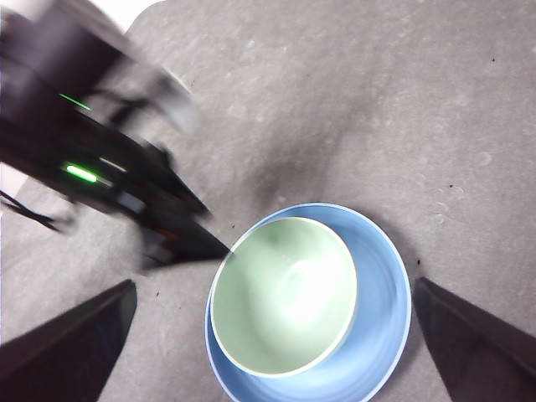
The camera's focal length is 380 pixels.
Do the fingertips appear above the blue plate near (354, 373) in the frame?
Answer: Yep.
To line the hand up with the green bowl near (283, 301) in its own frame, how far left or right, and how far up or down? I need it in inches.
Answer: 0.3in to the right and 6.2in down.
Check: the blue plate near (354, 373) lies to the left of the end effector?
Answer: Nope.
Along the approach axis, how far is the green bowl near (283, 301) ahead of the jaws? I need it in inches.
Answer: 8.2in.
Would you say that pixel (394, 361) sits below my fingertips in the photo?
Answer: Yep.
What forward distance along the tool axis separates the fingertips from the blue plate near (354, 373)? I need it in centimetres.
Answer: 13.4cm.
